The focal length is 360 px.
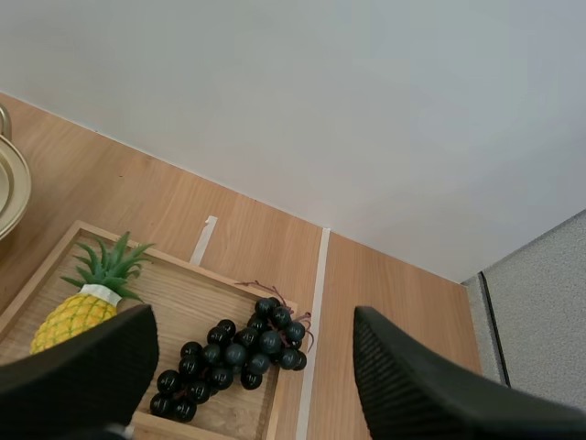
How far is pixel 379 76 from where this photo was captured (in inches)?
14.32

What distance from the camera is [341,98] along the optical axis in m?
0.388

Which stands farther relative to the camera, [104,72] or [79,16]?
[104,72]

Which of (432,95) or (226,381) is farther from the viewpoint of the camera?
(432,95)

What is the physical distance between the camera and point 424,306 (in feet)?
1.779

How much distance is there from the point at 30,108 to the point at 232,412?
0.451m

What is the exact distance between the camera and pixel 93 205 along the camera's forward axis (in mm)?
417

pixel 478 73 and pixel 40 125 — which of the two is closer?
pixel 478 73

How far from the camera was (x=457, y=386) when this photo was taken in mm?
65

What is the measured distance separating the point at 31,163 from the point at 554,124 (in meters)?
0.589

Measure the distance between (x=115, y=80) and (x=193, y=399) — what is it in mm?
360

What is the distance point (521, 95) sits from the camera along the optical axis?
1.170 ft

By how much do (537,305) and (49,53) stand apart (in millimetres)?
681

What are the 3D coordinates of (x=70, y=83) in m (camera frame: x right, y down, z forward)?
(-0.274, -0.170, 0.427)

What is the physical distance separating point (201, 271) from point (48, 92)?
30.3cm

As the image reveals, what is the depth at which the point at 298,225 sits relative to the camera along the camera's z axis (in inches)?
20.91

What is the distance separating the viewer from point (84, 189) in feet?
1.390

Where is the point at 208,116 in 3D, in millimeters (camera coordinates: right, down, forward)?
(-106, -130, 432)

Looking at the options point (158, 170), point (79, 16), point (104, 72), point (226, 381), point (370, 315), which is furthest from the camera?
point (158, 170)

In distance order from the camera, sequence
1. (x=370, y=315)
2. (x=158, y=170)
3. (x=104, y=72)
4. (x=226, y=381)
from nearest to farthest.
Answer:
1. (x=370, y=315)
2. (x=226, y=381)
3. (x=104, y=72)
4. (x=158, y=170)

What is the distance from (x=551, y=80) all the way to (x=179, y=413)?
0.466 meters

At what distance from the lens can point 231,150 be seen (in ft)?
1.530

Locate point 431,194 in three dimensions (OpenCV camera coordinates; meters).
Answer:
(0.182, -0.038, 0.471)
